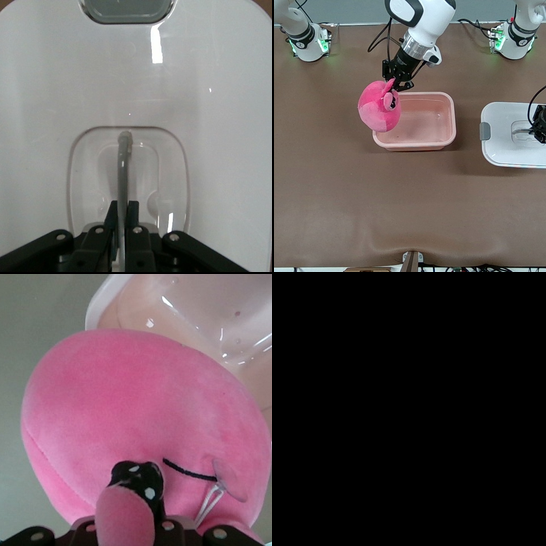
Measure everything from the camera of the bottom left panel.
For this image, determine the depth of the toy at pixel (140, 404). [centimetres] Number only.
16.4

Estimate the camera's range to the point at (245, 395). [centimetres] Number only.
17.3

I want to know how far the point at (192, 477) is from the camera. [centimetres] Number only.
15.1

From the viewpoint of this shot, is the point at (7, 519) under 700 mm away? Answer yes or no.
No.

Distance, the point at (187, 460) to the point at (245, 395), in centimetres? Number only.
5.4

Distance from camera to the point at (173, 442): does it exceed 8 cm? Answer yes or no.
Yes.

